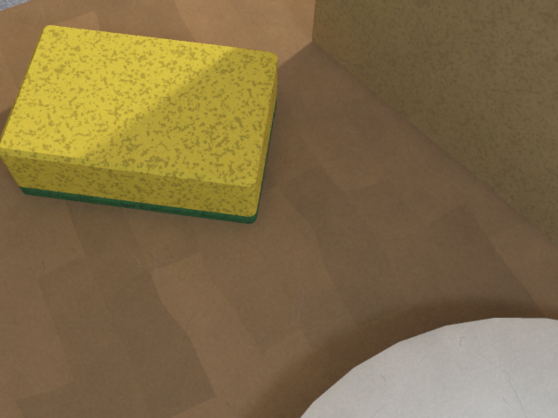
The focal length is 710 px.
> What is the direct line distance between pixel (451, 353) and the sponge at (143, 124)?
approx. 15.0 cm
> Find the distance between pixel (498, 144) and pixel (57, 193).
approx. 18.8 cm
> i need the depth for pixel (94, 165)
approx. 27.9 cm
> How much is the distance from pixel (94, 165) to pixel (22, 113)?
approx. 4.0 cm
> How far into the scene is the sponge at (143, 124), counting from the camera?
approx. 28.6 cm
